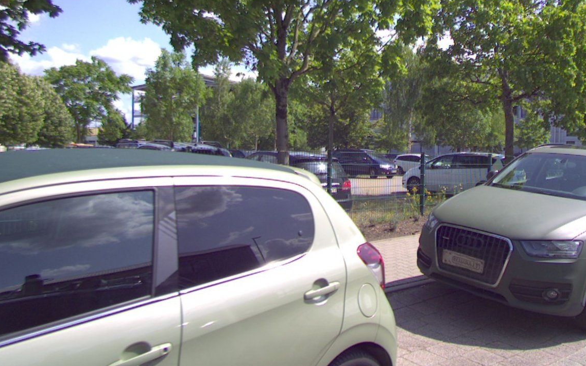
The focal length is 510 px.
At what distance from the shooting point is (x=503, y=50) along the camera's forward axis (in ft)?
41.6

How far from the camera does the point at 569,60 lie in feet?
41.1

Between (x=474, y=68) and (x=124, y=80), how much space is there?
69286 mm

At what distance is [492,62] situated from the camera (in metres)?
13.1

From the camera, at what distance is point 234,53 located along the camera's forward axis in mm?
8828

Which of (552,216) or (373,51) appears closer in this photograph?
(552,216)

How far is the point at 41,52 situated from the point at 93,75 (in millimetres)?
71227

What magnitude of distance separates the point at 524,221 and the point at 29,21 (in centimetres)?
920

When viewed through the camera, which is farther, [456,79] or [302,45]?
[456,79]

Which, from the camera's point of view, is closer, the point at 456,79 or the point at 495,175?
the point at 495,175

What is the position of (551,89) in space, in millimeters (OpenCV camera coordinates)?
(6832, -2363, 12787)

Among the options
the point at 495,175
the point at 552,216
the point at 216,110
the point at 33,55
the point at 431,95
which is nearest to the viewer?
the point at 552,216

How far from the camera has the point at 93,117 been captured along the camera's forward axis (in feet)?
250

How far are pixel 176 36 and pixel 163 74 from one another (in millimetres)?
14118

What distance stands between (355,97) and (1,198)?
13.8m

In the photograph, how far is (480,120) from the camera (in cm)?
3782

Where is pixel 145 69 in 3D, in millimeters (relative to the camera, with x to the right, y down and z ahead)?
(-5880, -4438, 21242)

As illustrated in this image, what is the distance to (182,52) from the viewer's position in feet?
27.6

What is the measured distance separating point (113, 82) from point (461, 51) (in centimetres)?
6675

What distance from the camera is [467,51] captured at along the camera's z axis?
666 inches

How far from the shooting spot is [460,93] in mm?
17955

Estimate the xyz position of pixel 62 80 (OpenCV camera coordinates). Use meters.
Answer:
(-30.43, -13.19, 70.95)

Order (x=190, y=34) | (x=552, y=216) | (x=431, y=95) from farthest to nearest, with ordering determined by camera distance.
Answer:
(x=431, y=95) > (x=190, y=34) > (x=552, y=216)
